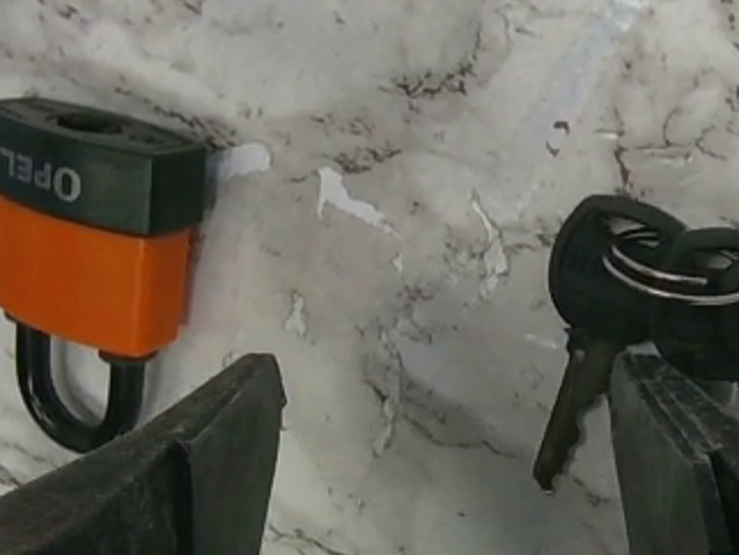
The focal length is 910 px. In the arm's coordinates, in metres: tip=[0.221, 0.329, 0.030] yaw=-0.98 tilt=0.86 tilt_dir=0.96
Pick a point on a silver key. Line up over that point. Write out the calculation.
Silver key: at (590, 358)
Going straight down, the gripper lands at: (479, 355)
Offset right in the picture ≈ 0.021 m
Offset up in the picture ≈ 0.001 m
Picture right, in the arm's axes = (cos(yaw), sin(yaw)) = (cos(-0.98), sin(-0.98)) = (0.557, -0.830)
Picture up, in the arm's axes = (-sin(yaw), cos(yaw)) = (0.830, 0.557)
Move = offset right × picture right + offset up × picture up = 0.021 × (0.557, -0.830) + 0.001 × (0.830, 0.557) = (0.013, -0.017) m
Goal = tip + move = (0.221, 0.329) + (0.013, -0.017) = (0.234, 0.312) m
Length of the move = √(0.013² + (-0.017)²) = 0.021 m
Lined up already (within 0.02 m)? 0.021 ≥ 0.02, so no
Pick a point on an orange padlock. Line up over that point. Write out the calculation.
Orange padlock: at (97, 193)
Going straight down, the gripper lands at: (479, 355)
Offset right in the picture ≈ -0.063 m
Offset up in the picture ≈ 0.029 m
Picture right, in the arm's axes = (cos(yaw), sin(yaw)) = (cos(-0.98), sin(-0.98)) = (0.557, -0.830)
Picture up, in the arm's axes = (-sin(yaw), cos(yaw)) = (0.830, 0.557)
Move = offset right × picture right + offset up × picture up = -0.063 × (0.557, -0.830) + 0.029 × (0.830, 0.557) = (-0.011, 0.068) m
Goal = tip + move = (0.221, 0.329) + (-0.011, 0.068) = (0.210, 0.397) m
Length of the move = √((-0.011)² + 0.068²) = 0.069 m
Lined up already (within 0.02 m)? 0.069 ≥ 0.02, so no
